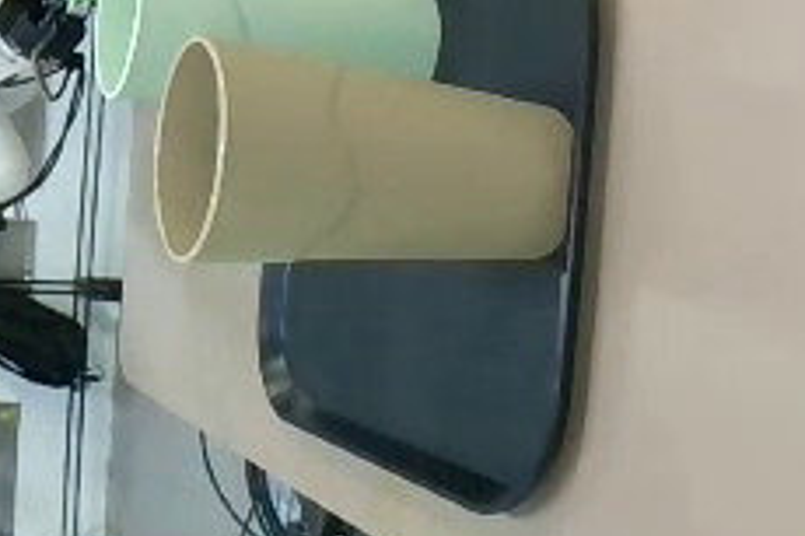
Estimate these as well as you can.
1. Check whether the width of the tan cup at (288, 159) is under 20 centimetres. (Y/N)
Y.
2. Determine the length of the tan cup at (288, 159). Give it in cm. No need to be exact.
17
